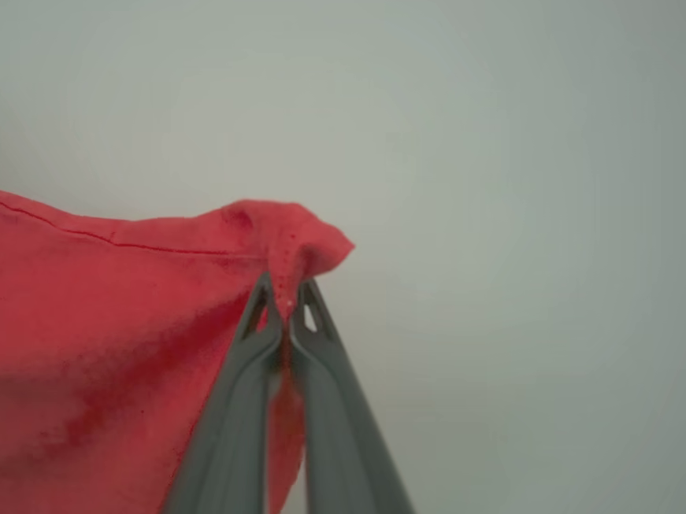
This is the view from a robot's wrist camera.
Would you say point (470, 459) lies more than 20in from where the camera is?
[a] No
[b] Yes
[a] No
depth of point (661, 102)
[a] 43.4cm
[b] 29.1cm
[b] 29.1cm
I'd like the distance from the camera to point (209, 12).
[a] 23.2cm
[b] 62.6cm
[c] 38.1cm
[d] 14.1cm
[a] 23.2cm
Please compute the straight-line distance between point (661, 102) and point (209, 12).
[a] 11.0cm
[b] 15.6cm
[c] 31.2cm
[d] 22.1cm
[c] 31.2cm
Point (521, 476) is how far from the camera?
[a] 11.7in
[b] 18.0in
[a] 11.7in
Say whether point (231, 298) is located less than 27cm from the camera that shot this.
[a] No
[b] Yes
[b] Yes
